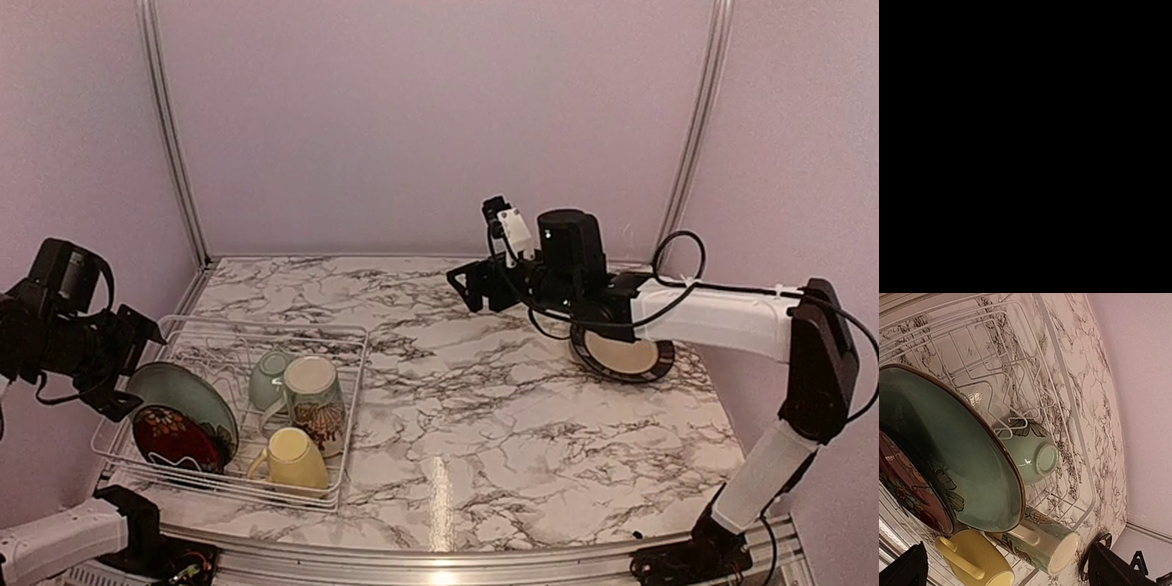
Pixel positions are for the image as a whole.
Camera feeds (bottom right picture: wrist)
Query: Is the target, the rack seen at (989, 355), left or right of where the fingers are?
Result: Left, as far as I can tell.
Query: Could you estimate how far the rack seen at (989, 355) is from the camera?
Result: Maybe 32.8cm.
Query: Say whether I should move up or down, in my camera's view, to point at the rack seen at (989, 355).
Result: Up from the camera's view.
